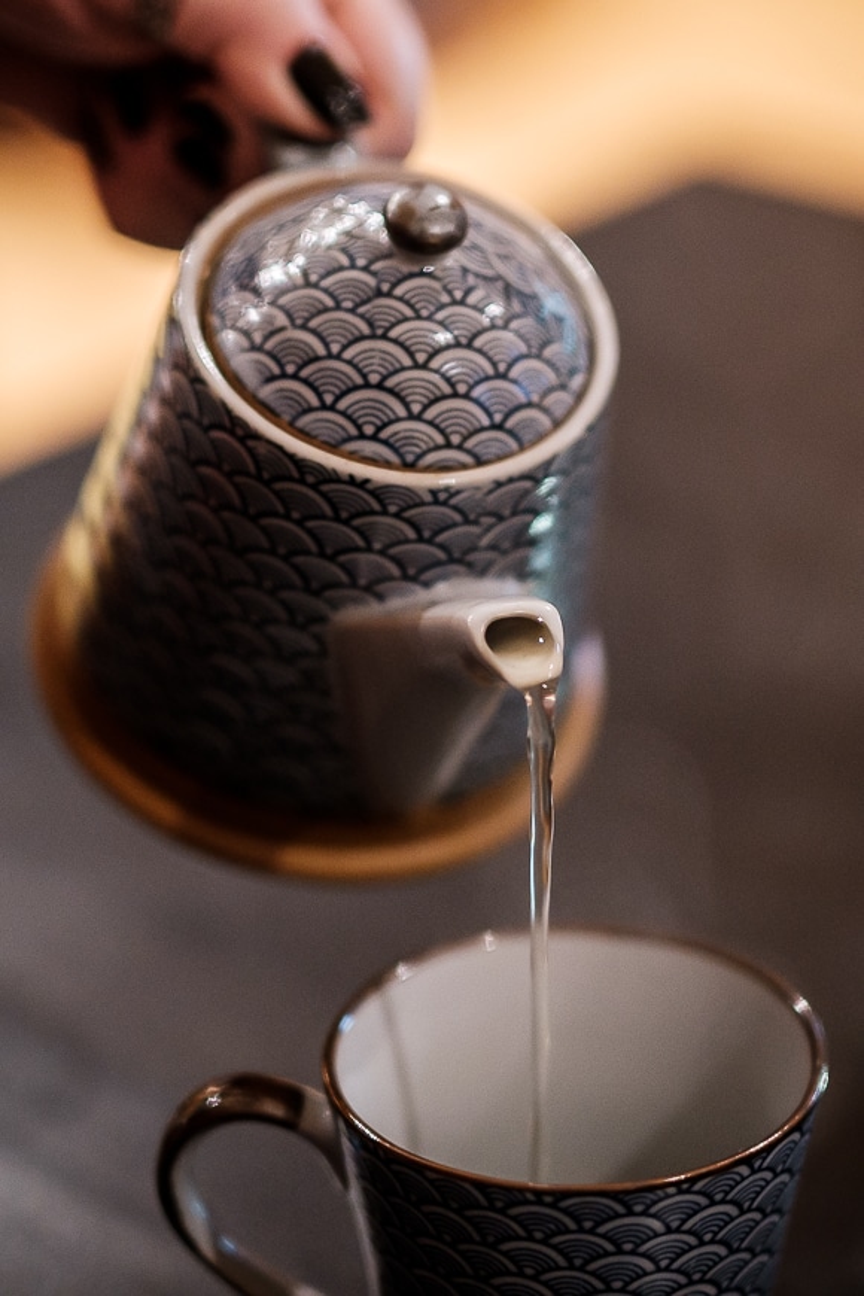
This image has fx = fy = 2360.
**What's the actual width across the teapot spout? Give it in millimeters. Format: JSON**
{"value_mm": 31}

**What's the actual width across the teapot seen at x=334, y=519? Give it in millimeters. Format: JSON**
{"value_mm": 127}

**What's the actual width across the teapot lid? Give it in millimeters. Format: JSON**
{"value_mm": 70}

